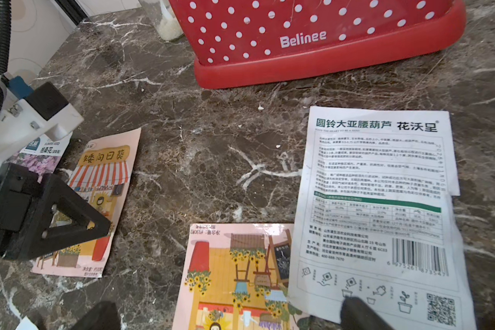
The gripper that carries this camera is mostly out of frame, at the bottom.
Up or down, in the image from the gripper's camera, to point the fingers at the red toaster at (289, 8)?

up

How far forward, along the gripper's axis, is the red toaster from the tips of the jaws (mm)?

about 200 millimeters

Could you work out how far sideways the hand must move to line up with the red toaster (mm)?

right by 52 millimeters

